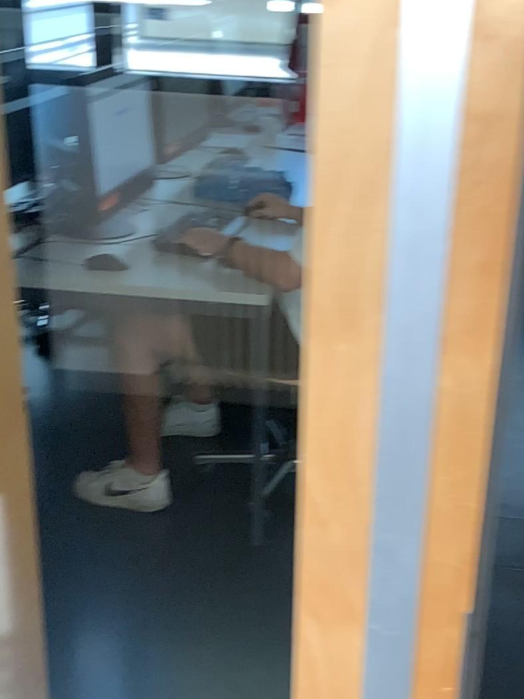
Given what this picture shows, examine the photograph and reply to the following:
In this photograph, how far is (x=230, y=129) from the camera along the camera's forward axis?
4415 mm

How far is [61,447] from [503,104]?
7.75ft

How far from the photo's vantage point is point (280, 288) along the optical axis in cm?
270

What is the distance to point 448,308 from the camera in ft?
2.18

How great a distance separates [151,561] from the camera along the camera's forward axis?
2819 millimetres

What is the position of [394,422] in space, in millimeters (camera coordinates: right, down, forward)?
(86, 47, 682)

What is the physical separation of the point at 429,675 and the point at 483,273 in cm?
32

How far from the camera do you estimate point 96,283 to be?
2.79 metres

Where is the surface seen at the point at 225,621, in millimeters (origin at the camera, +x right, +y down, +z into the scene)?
(-89, 662, 2566)

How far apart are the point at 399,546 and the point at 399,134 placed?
0.92ft

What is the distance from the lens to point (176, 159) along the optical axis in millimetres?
4149

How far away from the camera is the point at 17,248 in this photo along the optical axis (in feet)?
9.73

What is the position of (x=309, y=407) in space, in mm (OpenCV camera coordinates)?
(31, 38, 689)

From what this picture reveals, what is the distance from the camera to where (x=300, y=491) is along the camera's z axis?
74 cm

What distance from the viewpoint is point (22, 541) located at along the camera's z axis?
1.45 metres
